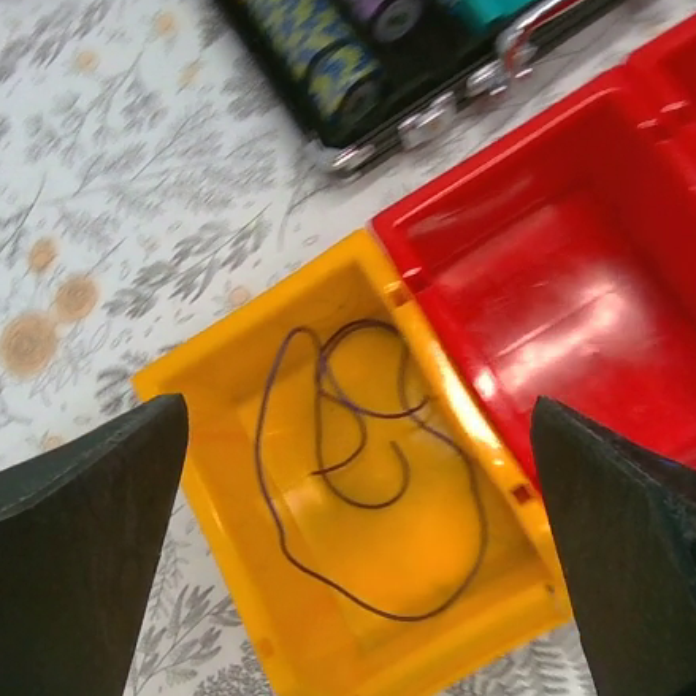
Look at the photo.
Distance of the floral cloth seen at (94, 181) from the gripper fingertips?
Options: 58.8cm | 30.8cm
30.8cm

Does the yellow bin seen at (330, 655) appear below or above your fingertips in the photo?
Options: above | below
below

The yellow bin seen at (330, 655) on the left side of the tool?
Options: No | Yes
Yes

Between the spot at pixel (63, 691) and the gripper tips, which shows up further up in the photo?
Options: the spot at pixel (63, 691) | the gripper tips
the gripper tips

